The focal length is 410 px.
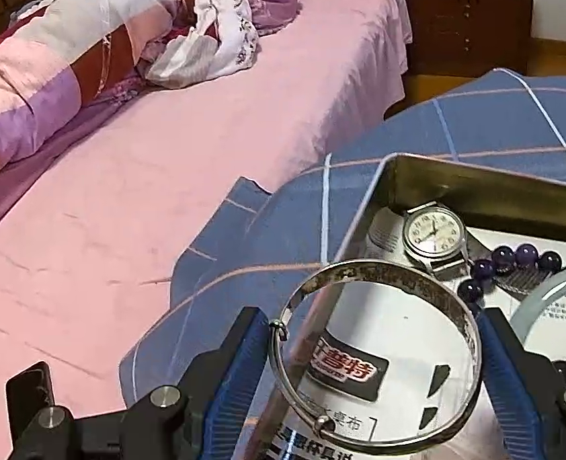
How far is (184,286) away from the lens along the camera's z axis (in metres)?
0.411

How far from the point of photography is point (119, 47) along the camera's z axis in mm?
756

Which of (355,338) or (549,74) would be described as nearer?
(355,338)

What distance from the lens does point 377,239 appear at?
0.729 ft

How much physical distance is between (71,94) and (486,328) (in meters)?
0.820

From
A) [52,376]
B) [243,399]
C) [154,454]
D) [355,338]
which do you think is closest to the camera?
[154,454]

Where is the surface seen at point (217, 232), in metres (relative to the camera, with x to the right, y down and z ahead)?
(-0.076, 0.003, 0.472)

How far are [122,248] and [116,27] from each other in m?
0.504

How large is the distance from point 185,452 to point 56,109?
2.617ft

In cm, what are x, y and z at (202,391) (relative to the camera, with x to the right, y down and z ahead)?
(-1.9, 3.4, 8.4)

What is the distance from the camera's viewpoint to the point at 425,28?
57.15 inches

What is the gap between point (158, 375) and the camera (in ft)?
0.757

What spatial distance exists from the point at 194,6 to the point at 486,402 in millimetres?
1030

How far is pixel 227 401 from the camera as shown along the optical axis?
85 millimetres

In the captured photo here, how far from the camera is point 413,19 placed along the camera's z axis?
4.739ft

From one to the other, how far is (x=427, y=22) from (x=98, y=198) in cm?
141.8

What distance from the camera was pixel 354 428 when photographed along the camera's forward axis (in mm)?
155

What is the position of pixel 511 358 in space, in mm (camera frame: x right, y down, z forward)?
(51, 31, 81)

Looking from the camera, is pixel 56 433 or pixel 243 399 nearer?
pixel 56 433

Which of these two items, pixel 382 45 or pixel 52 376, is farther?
pixel 382 45

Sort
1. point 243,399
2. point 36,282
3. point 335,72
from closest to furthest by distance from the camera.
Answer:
point 243,399, point 36,282, point 335,72

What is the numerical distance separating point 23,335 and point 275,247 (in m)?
0.400

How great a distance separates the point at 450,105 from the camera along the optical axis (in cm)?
31.0
